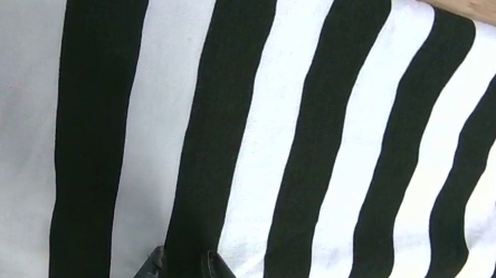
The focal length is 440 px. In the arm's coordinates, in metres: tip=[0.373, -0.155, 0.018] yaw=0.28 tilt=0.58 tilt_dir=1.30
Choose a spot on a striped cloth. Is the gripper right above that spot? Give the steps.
Striped cloth: at (172, 103)
Going straight down, the gripper lands at: (184, 257)
Gap right in the picture ≈ -0.005 m
Gap up in the picture ≈ 0.052 m
Picture right, in the arm's axes = (cos(yaw), sin(yaw)) = (cos(0.28), sin(0.28)) = (0.961, 0.276)
Picture up, in the arm's axes = (-sin(yaw), cos(yaw)) = (-0.276, 0.961)
Move = gap right * picture right + gap up * picture up = -0.005 * (0.961, 0.276) + 0.052 * (-0.276, 0.961) = (-0.019, 0.049) m
Goal = tip + move = (0.373, -0.155) + (-0.019, 0.049) = (0.354, -0.106) m
Distance to move = sqrt((-0.019)^2 + 0.049^2) = 0.053 m
Lined up (within 0.02 m)? 0.053 >= 0.02, so no
